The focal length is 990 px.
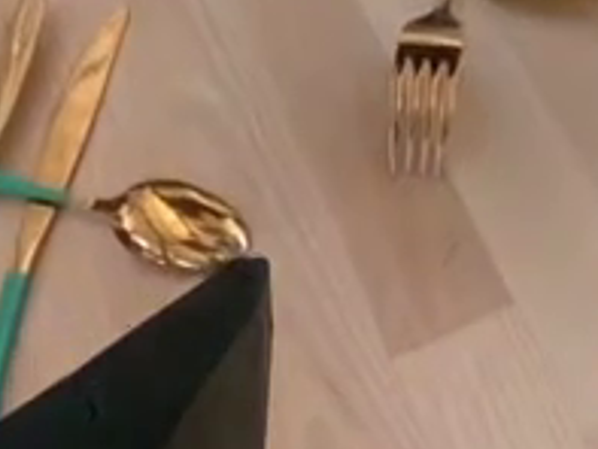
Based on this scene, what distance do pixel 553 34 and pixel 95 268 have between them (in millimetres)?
206

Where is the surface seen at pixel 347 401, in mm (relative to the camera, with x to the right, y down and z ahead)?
(18, 61, 346)

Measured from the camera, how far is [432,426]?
0.335 m

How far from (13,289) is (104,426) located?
343mm

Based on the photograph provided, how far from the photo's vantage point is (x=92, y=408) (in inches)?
2.79

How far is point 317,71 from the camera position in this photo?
409 millimetres

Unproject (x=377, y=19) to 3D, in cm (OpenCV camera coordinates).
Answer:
(3.4, -8.8, 41.4)

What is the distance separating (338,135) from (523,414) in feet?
0.433

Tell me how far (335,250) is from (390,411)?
6.5 cm

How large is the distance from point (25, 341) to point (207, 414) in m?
0.328

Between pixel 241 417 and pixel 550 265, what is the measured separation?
0.905 ft

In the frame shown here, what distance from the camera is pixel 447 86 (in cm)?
38.5

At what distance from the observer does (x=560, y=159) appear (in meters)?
0.365

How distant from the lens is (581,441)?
321 millimetres

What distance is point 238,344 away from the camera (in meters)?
0.085

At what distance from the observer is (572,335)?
1.102ft

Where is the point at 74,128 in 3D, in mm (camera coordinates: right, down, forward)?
(-96, -42, 426)

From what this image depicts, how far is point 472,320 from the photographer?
34.7cm
